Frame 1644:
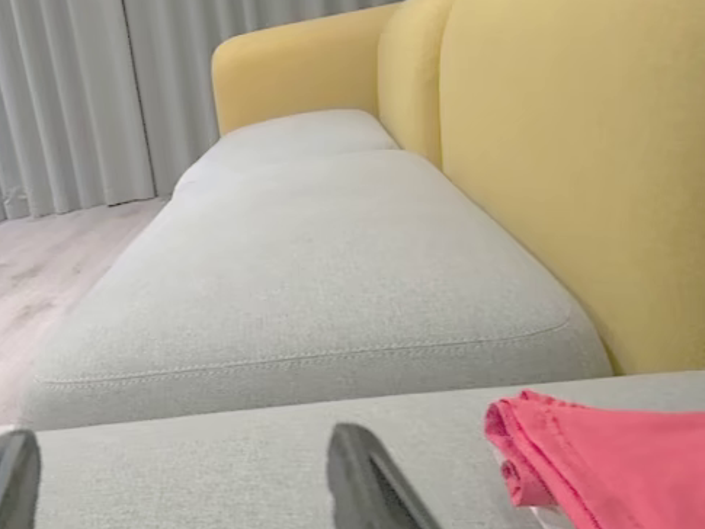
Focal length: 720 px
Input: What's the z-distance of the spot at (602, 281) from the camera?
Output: around 73.1 cm
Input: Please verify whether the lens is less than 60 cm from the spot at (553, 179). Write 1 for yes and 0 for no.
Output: 0
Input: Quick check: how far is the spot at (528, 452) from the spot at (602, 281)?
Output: around 46.5 cm
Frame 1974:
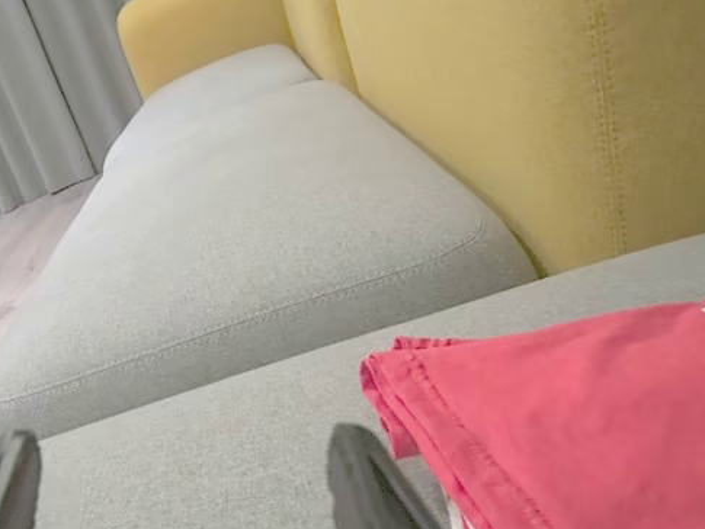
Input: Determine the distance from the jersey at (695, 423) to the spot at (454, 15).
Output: around 59.0 cm
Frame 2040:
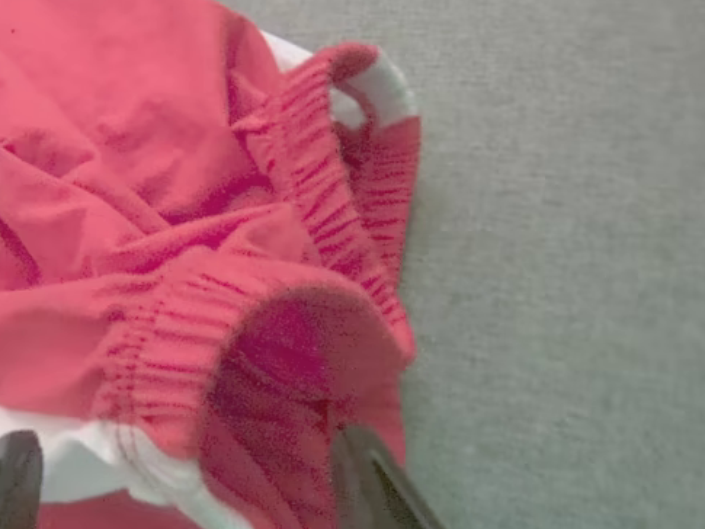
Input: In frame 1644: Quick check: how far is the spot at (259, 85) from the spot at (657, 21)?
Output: around 238.7 cm
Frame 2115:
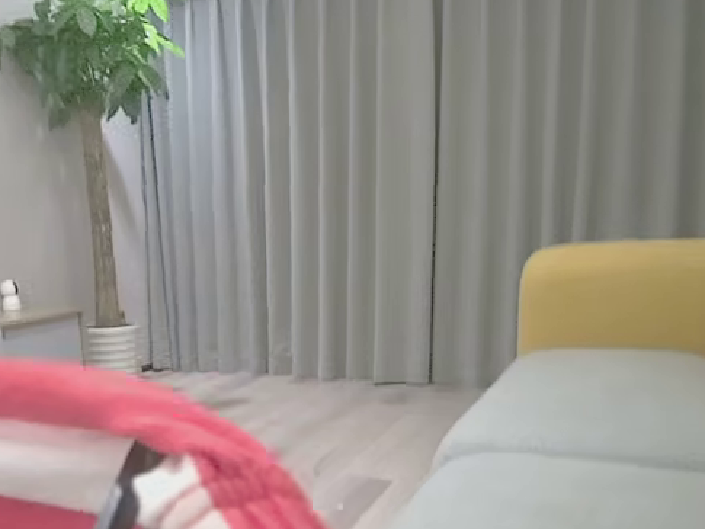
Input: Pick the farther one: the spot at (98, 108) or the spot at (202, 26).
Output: the spot at (202, 26)
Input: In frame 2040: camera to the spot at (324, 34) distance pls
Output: around 26.5 cm
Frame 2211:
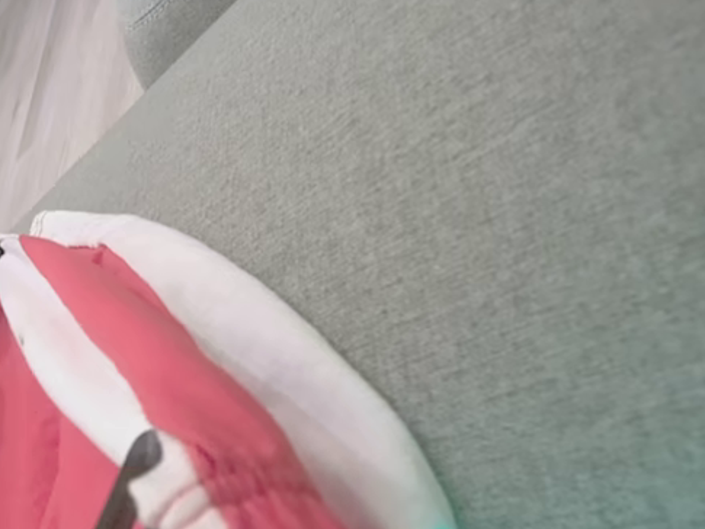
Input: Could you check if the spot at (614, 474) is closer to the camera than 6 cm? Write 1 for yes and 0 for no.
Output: 0
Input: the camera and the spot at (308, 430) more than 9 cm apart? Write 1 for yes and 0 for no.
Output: 1
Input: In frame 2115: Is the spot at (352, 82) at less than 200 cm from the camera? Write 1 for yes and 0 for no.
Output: 0
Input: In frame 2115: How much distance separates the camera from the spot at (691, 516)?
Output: around 105.3 cm
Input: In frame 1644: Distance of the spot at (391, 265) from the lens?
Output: around 79.0 cm
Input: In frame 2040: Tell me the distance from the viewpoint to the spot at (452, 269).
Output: around 20.3 cm
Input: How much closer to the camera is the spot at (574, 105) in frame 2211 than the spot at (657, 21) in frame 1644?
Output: 48.4 cm
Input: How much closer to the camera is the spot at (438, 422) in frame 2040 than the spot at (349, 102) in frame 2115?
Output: 353.9 cm
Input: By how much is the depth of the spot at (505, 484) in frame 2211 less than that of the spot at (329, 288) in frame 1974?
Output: 52.5 cm
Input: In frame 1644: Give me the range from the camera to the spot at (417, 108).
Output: around 176.8 cm
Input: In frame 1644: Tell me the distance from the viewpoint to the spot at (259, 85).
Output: around 289.9 cm
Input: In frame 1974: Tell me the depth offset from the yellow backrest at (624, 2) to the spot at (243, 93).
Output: around 125.6 cm
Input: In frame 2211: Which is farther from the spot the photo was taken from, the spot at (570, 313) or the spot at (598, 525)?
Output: the spot at (570, 313)
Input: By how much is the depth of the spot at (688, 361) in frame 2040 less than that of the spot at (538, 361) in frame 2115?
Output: 211.3 cm
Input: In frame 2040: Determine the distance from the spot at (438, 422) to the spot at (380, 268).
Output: around 4.0 cm
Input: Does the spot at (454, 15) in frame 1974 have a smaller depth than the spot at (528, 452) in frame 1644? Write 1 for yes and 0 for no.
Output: 0
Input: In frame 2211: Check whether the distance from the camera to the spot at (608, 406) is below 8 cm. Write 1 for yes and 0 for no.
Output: 0
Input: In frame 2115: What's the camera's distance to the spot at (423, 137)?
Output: around 363.5 cm
